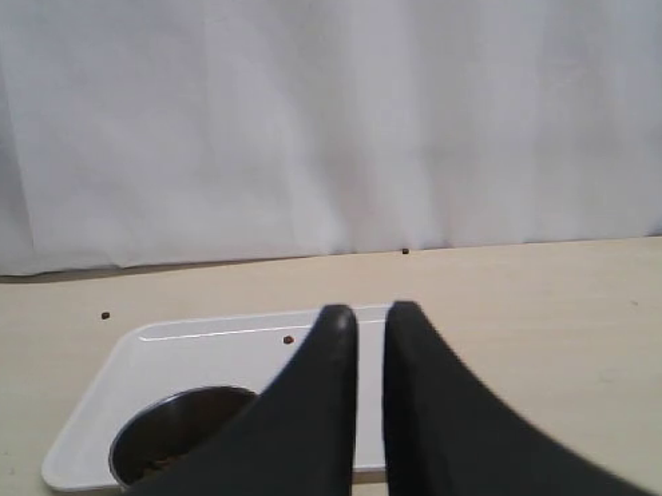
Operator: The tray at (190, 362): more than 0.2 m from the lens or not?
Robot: yes
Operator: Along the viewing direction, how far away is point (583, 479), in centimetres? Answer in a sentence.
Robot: Point (583, 479) has a depth from the camera of 6.3 cm.
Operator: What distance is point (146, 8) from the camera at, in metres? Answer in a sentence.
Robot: The camera sees point (146, 8) at a depth of 0.621 m.
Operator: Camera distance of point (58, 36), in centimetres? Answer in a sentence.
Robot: Along the camera's viewing axis, point (58, 36) is 63.8 cm out.
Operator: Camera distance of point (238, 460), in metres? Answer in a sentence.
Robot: The z-distance from the camera to point (238, 460) is 0.069 m.
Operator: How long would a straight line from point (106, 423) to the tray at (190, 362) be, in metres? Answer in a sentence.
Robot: The real-world distance between point (106, 423) and the tray at (190, 362) is approximately 0.086 m.
